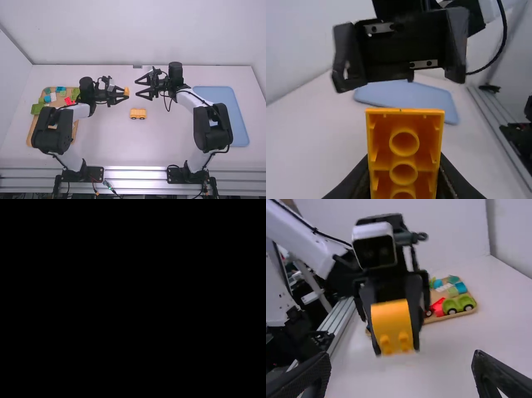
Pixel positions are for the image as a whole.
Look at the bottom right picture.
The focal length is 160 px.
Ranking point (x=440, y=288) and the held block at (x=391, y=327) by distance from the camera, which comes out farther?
point (x=440, y=288)

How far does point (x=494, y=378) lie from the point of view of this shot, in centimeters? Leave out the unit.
7.2

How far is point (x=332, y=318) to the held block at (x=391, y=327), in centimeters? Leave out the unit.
63.8

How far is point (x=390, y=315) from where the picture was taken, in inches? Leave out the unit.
5.4

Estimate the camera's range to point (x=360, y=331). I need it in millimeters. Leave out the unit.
599

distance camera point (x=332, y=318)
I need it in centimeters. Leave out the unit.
70.5

